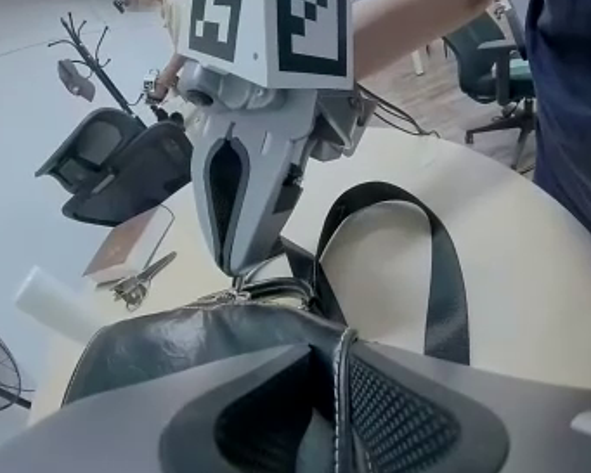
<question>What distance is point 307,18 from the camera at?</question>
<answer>Approx. 97 mm.</answer>
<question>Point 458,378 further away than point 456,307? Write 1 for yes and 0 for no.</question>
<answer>0</answer>
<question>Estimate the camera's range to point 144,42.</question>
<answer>Approx. 2666 mm.</answer>
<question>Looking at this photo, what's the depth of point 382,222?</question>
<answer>Approx. 261 mm.</answer>
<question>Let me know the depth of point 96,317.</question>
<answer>Approx. 460 mm.</answer>
